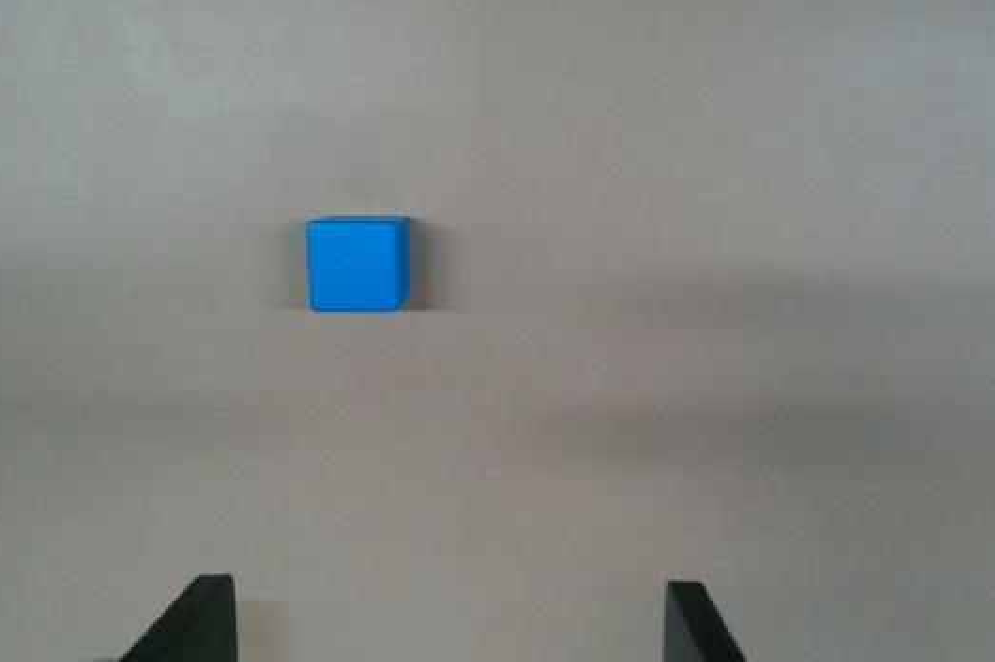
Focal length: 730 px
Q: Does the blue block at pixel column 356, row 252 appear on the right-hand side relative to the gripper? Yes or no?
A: no
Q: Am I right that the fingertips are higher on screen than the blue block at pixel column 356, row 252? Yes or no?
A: no
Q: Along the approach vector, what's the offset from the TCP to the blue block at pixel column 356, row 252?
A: 241 millimeters
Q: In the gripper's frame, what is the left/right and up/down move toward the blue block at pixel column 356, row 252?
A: left by 67 millimeters, then up by 75 millimeters
